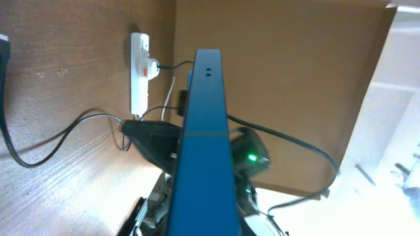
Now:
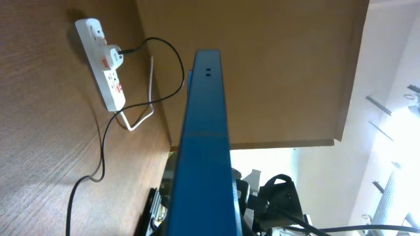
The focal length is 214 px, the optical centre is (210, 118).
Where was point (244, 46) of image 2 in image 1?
[258, 89]
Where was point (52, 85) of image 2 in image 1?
[102, 78]
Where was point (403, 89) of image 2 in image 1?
[391, 165]
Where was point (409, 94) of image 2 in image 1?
[396, 172]
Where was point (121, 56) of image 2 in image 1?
[158, 69]
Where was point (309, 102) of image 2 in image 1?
[304, 153]
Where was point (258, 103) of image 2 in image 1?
hidden
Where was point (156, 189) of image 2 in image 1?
[145, 199]
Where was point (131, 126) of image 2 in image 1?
hidden
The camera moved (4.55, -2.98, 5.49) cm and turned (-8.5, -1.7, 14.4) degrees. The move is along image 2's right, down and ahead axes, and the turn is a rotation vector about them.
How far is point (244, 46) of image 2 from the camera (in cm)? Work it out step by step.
Same point in image 1: (258, 89)
Lens distortion: small
Corrected for the turn = (258, 89) rotated by (8.5, 1.7, -14.4) degrees = (253, 43)
Shift in x = 253 - 244 = 9 px, too small to triangulate
Depth ≈ 80.5 cm
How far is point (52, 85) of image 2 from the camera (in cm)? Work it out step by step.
Same point in image 1: (102, 78)
Lens distortion: small
Corrected for the turn = (102, 78) rotated by (8.5, 1.7, -14.4) degrees = (96, 74)
Shift in x = 96 - 52 = 44 px
Pixels from centre = 96 - 210 = -114 px
Depth = (focal length × move right - pixels from centre × move ahead) / shift = (214 × 4.55 - (-114) × 5.49) / 44 = (973.7 - (-625.86)) / 44 = 1599.56 / 44 = 36.4 cm
